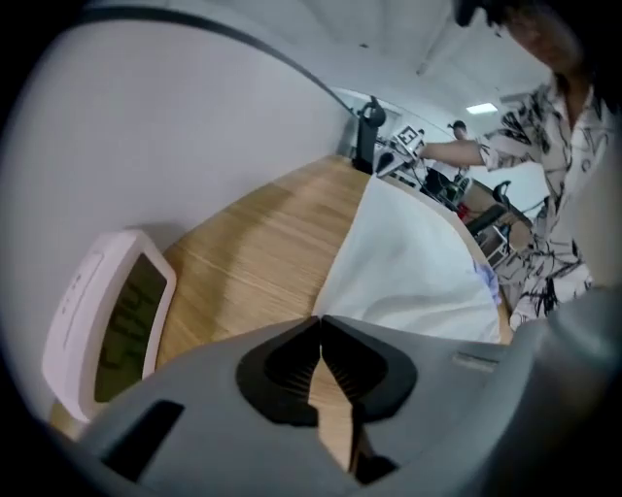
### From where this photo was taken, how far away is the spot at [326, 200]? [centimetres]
That's 30.6 centimetres.

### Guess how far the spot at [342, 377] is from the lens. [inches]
Close to 3.2 inches.

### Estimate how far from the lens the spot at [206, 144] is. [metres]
0.127 metres, roughly.

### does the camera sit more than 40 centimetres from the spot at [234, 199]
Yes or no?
no

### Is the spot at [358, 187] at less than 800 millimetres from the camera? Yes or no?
yes

